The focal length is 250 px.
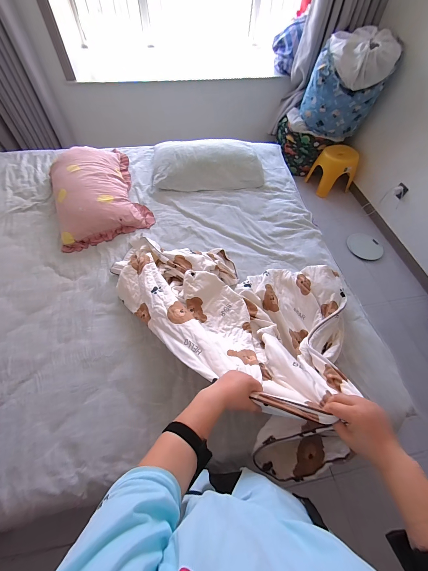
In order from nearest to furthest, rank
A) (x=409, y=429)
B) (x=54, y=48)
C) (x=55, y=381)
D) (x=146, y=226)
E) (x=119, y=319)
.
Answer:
(x=55, y=381)
(x=119, y=319)
(x=146, y=226)
(x=409, y=429)
(x=54, y=48)

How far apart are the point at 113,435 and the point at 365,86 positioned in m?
2.608

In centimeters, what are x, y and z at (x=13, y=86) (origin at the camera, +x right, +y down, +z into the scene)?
(-149.2, -148.1, 183.2)

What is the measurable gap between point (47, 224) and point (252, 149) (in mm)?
1274

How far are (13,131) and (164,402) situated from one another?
101.33 inches

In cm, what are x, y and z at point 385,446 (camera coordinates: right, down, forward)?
(26.8, 25.1, 38.3)

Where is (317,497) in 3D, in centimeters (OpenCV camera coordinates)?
(22.8, 46.8, 54.3)

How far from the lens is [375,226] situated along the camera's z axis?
86.61 inches

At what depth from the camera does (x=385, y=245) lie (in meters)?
2.019

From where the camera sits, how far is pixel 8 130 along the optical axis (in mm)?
2047

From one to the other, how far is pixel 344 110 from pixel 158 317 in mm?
2228

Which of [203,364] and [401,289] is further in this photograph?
[401,289]

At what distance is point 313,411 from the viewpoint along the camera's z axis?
0.455 meters

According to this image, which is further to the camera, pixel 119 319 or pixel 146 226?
pixel 146 226

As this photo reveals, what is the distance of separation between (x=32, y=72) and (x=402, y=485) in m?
2.813

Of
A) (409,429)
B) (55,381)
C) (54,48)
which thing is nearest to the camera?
(55,381)

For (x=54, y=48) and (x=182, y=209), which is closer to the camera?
(x=182, y=209)

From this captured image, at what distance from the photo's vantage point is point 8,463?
73.6 centimetres

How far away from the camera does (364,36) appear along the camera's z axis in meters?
1.735

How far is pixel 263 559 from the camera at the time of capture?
0.238 metres

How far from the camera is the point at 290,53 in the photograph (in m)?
2.123

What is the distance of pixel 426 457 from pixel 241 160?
199.8cm

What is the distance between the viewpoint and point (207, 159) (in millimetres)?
1471
